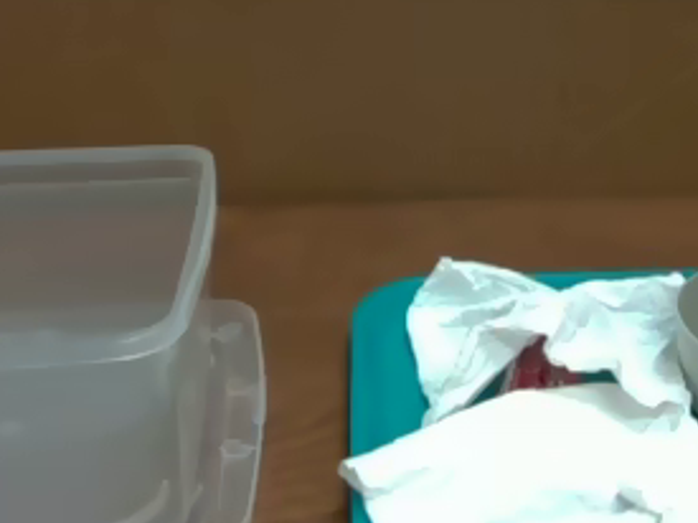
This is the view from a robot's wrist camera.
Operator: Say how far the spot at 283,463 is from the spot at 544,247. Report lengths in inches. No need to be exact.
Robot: Approximately 10 inches
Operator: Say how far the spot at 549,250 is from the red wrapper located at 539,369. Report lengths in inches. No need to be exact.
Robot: Approximately 7 inches
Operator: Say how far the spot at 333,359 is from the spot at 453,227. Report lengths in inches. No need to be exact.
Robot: Approximately 7 inches
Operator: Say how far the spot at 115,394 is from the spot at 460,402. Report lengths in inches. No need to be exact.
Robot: Approximately 6 inches
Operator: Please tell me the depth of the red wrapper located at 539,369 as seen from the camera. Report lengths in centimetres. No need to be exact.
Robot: Approximately 38 centimetres
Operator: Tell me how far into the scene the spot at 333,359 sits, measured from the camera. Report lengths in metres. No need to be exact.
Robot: Approximately 0.44 metres
